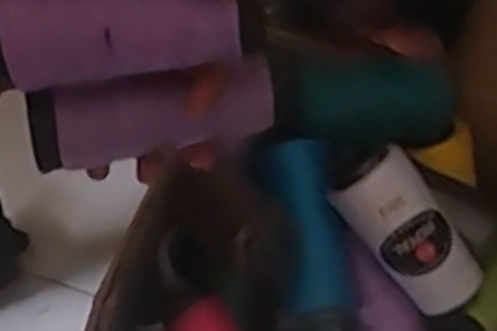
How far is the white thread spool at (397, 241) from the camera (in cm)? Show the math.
Opposite edges: (360, 170), (468, 302)
Physical size ≈ 10.4 cm
Size in pixels = √((468 − 360)² + (302 − 170)²) = 171 px
Focal length ≈ 890 px
Depth = focal length × physical size ÷ size in pixels = 890 × 10.4 ÷ 171 = 54.1 cm
